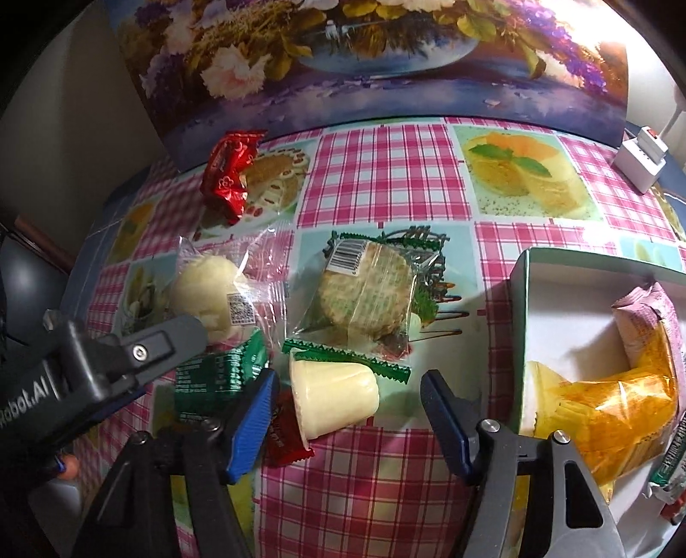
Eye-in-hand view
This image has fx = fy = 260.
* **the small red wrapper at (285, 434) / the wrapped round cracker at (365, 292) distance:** 3.3 inches.
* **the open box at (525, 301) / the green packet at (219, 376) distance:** 6.0 inches.
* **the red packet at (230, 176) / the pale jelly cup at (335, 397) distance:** 7.3 inches.
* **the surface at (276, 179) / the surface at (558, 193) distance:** 9.5 inches.
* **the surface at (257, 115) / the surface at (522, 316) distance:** 12.1 inches.
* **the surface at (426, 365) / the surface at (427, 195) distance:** 4.5 inches.
